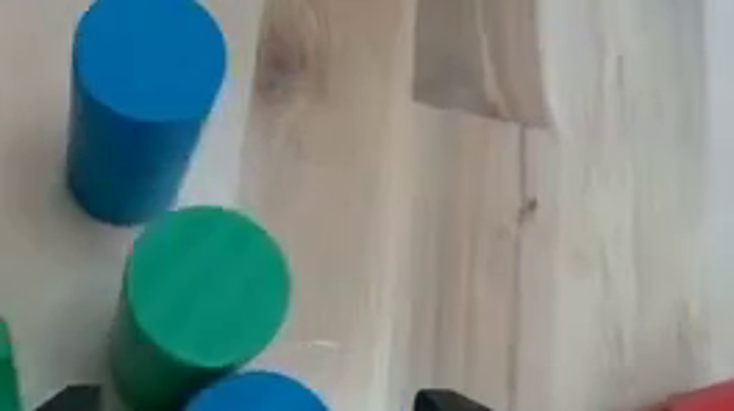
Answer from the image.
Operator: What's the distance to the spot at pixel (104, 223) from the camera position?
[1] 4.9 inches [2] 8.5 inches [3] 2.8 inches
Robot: [2] 8.5 inches
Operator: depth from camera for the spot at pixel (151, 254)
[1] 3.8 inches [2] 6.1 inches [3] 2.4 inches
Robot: [2] 6.1 inches
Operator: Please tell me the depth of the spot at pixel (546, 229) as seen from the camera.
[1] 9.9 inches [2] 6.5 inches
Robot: [1] 9.9 inches
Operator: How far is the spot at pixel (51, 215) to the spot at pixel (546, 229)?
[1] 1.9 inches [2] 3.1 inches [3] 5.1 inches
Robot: [3] 5.1 inches
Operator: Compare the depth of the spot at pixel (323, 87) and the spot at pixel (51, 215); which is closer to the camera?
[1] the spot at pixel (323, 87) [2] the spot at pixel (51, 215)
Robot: [2] the spot at pixel (51, 215)
